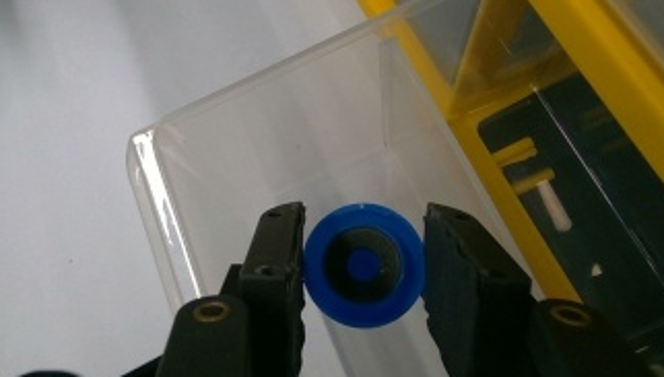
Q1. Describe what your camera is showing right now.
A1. Two black gripper fingers are holding a round blue object with a dark ring in its middle. Below it is a clear plastic container on a pale surface. To the right is a yellow-framed unit with a dark interior holding a few small yellow and pale pieces.

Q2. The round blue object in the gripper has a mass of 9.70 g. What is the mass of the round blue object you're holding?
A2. 9.70 g

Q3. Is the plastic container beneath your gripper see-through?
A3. Yes, the container is made of clear plastic.

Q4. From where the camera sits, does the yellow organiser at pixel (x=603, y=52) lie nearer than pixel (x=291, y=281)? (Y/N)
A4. N

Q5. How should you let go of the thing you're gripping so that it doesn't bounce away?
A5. Lower it close to the surface beneath before opening the fingers gently.

